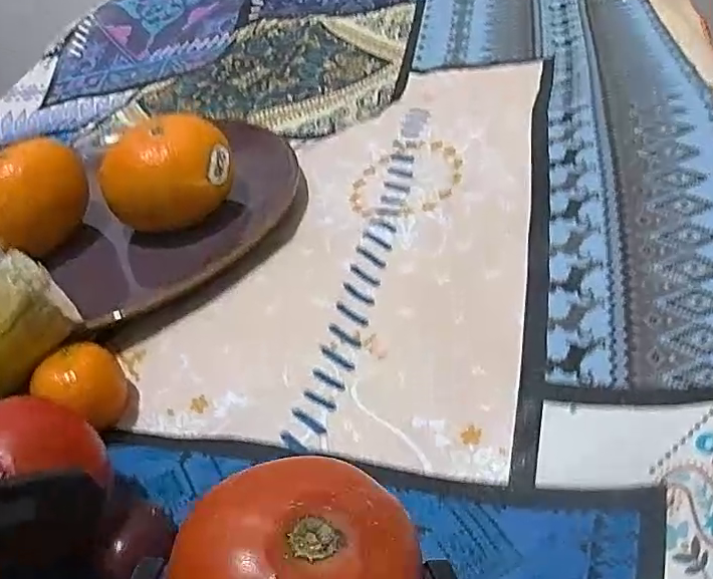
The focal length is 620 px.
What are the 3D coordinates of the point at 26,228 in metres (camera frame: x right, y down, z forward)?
(-0.156, -0.036, 0.270)

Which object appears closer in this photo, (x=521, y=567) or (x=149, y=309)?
(x=521, y=567)

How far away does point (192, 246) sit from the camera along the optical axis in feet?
0.92

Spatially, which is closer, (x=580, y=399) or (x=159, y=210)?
(x=580, y=399)

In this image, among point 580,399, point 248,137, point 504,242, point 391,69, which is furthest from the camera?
point 391,69

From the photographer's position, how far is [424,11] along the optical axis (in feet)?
1.48

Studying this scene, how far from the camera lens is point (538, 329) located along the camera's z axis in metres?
0.20

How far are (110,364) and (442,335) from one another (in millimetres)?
114

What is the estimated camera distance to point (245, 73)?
0.46 m

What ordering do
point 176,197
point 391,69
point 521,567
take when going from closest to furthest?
1. point 521,567
2. point 176,197
3. point 391,69

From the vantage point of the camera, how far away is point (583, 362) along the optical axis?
184 mm

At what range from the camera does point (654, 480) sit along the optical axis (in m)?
0.15

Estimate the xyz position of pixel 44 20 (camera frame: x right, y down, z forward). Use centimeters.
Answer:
(-78.6, -76.7, 140.7)

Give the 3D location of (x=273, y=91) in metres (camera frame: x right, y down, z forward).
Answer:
(-0.052, -0.136, 0.404)

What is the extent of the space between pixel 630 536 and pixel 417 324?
10.2 cm

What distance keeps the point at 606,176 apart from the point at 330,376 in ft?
0.44

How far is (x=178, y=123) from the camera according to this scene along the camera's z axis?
28.3 cm

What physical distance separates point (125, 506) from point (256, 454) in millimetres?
44

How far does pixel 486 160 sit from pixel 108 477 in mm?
199

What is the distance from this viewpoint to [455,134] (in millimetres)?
292

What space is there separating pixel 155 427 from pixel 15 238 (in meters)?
0.14

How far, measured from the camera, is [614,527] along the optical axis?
0.14 meters
